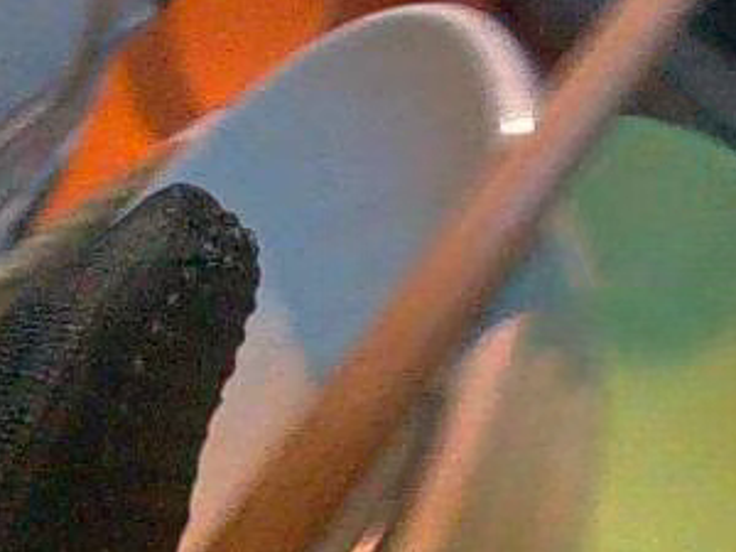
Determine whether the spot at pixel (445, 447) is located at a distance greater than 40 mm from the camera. yes
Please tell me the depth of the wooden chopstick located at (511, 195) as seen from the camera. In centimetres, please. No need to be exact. approx. 11 cm
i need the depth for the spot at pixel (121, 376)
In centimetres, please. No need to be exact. approx. 8 cm
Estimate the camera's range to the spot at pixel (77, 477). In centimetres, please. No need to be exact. approx. 7 cm
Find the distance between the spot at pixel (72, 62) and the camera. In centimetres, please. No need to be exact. approx. 50 cm
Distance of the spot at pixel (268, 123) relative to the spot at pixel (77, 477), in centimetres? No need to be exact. approx. 13 cm
